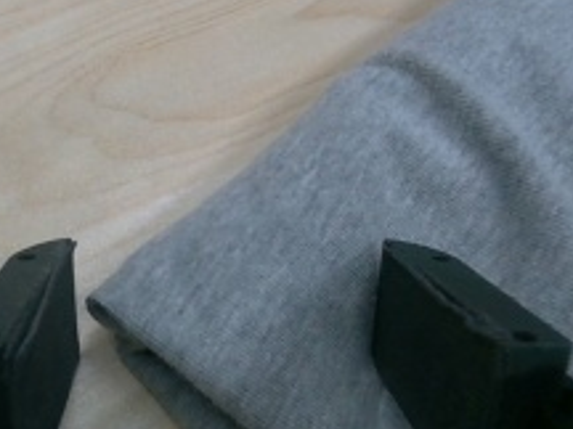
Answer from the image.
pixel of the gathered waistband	no gathered waistband in view
dist the grey cloth at pixel (470, 146) to the surface at (263, 377) (m)	0.062
